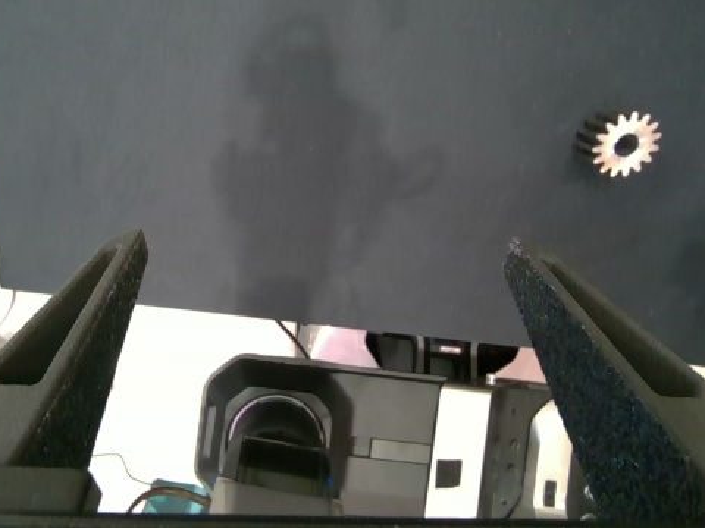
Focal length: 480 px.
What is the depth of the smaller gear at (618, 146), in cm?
32.0
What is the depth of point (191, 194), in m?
0.358
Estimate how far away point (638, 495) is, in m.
0.077
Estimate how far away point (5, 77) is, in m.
0.326
